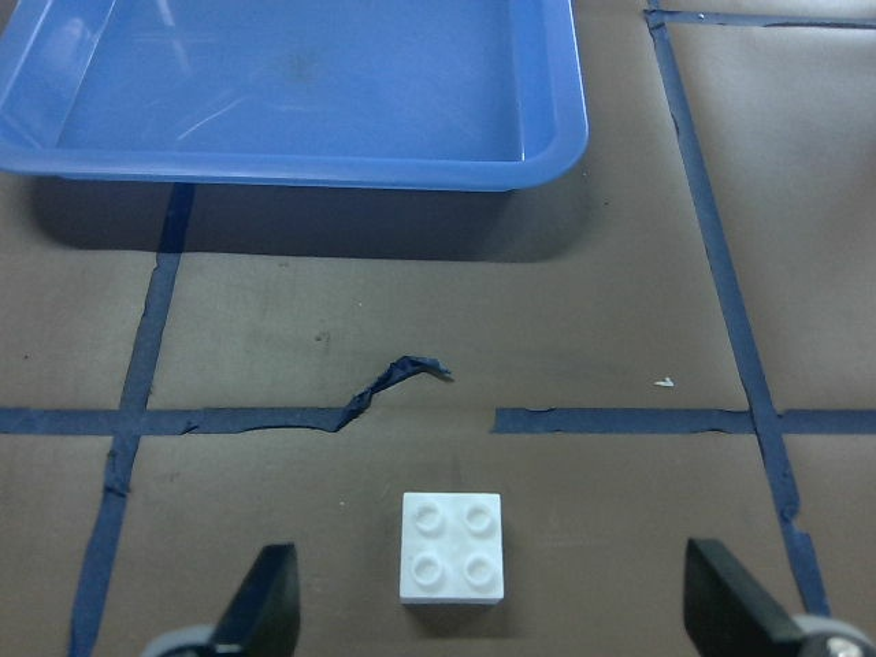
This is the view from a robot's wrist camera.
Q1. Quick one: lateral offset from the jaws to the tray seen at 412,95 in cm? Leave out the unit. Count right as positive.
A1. -2.7

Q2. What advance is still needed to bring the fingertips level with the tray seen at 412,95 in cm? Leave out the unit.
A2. 17.9

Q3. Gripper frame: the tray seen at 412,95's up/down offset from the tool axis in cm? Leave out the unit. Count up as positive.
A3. 15.7

